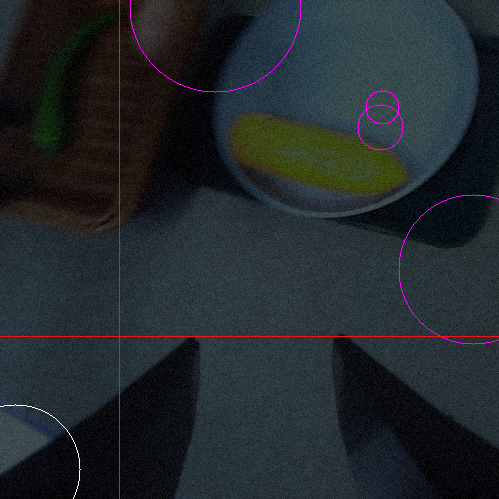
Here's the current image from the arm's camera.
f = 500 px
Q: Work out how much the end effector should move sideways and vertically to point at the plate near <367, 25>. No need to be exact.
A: 0.08 m right, 0.08 m up
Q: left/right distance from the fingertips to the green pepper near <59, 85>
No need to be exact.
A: 0.19 m left
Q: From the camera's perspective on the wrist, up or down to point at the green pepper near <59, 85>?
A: Up
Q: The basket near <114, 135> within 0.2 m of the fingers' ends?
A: No
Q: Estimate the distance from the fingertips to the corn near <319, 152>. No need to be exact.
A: Roughly 0.25 m
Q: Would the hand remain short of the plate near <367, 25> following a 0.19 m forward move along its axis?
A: Yes
